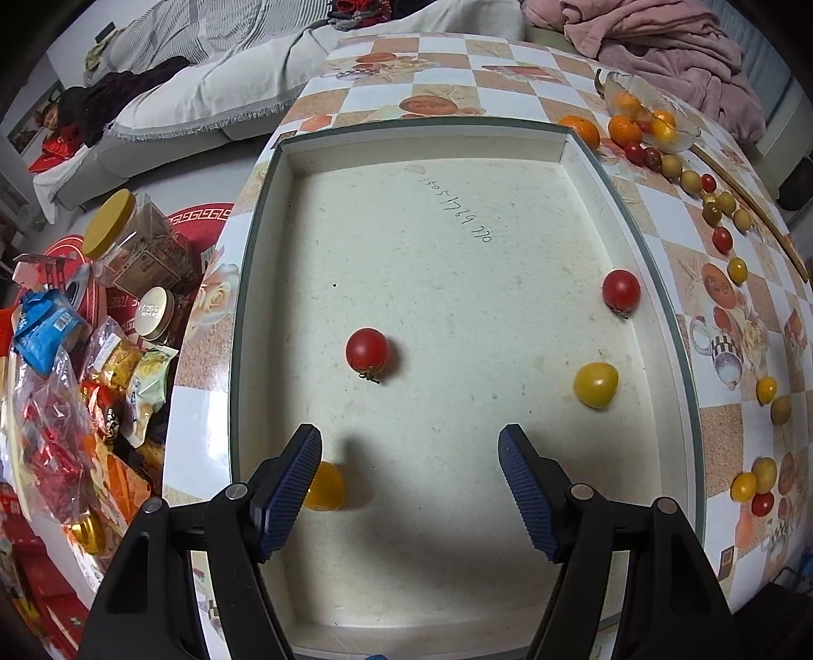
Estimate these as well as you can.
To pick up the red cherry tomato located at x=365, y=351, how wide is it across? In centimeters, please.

about 1.9 centimeters

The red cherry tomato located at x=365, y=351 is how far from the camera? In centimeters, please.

about 13.1 centimeters

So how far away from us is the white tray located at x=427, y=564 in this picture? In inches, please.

about 4.6 inches

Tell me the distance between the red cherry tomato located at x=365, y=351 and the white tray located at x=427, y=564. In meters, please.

about 0.101 meters

